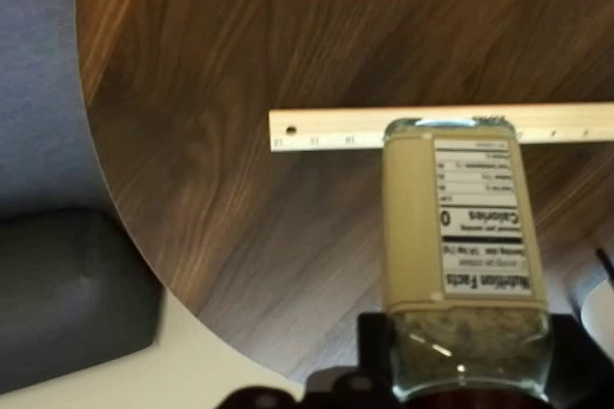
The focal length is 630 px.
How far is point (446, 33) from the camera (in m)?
0.402
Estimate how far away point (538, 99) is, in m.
0.445
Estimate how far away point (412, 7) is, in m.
0.387
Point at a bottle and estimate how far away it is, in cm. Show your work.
Pixel: (464, 286)
Opposite edges: (385, 311), (545, 295)
Size in the image = √((545 − 385)² + (311 − 295)²) = 161 px
Actual size ≈ 4.1 cm
Depth = focal length × actual size / size in the image = 630 × 4.1 / 161 = 16.0 cm
